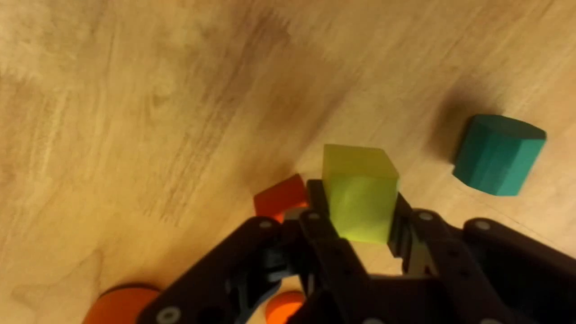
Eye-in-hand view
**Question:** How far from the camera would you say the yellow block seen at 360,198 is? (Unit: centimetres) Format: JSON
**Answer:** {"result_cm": 13.9}

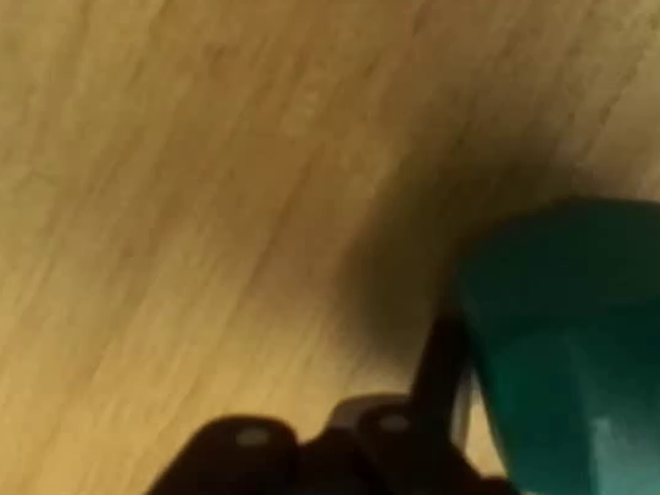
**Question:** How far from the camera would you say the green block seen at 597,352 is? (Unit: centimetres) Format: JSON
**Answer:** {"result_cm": 12.9}

